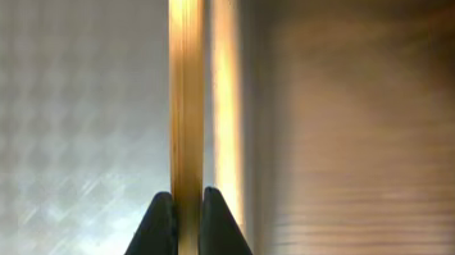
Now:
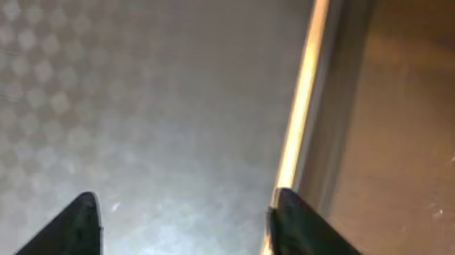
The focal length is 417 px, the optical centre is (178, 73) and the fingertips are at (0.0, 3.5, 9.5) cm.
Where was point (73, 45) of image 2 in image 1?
out of view
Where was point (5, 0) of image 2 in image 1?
out of view
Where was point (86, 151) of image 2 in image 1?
[5, 221]
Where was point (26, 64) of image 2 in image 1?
out of view
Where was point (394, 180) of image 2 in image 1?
[341, 171]
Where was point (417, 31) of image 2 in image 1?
[326, 7]
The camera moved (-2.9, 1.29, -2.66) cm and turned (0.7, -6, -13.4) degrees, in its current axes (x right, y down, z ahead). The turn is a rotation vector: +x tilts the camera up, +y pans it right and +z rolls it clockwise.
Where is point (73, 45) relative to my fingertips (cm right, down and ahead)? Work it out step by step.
In image 1: out of view, so can't triangulate
Estimated depth ≈ 26.9 cm
Right of the camera = (x - centre x) * depth / focal length = (73 - 178) * 26.9 / 417 = -6.8 cm
Down from the camera = (y - centre y) * depth / focal length = (45 - 73) * 26.9 / 417 = -1.8 cm
Offset = (right, down, depth) - fingertips = (-6.8, -1.8, 26.9) - (0.0, 3.5, 9.5) = (-6.8, -5.3, 17.4) cm
Would the fingertips close on that exact spot? no
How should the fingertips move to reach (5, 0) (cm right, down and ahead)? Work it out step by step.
In image 1: out of view, so can't triangulate
Estimated depth ≈ 28.3 cm
Right of the camera = (x - centre x) * depth / focal length = (5 - 178) * 28.3 / 417 = -11.7 cm
Down from the camera = (y - centre y) * depth / focal length = (0 - 73) * 28.3 / 417 = -5.0 cm
Offset = (right, down, depth) - fingertips = (-11.7, -5.0, 28.3) - (0.0, 3.5, 9.5) = (-11.7, -8.5, 18.8) cm
Would the fingertips close on that exact spot? no
